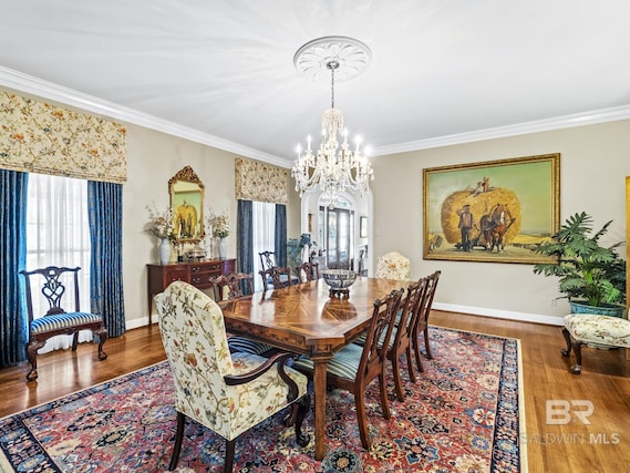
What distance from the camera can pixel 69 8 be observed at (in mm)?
2162

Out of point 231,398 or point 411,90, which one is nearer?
point 231,398

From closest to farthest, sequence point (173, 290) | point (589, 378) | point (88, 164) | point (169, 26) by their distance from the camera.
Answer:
point (173, 290)
point (169, 26)
point (589, 378)
point (88, 164)

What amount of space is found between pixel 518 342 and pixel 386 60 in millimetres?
3459

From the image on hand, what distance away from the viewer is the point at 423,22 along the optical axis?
7.86ft

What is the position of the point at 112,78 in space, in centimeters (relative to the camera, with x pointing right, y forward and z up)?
(-207, 316, 162)

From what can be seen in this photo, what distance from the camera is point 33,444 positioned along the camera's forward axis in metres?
1.87

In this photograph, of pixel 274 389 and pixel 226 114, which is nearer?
pixel 274 389

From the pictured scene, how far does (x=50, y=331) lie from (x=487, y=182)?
229 inches

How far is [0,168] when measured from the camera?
2.93 m

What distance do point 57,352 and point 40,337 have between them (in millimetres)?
758

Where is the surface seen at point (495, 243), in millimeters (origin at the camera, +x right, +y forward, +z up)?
(2751, 4983, -103)

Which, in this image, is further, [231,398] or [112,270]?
[112,270]

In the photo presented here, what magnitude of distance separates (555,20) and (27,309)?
208 inches

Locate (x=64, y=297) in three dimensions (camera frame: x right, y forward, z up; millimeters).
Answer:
(-2875, 3529, -699)

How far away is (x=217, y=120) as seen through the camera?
4365mm

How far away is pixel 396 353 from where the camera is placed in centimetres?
246

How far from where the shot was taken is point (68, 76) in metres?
3.11

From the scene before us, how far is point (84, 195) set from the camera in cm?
366

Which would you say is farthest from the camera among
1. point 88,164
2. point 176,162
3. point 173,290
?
point 176,162

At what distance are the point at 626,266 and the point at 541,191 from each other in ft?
4.62

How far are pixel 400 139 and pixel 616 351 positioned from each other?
386cm

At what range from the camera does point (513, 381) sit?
285 centimetres
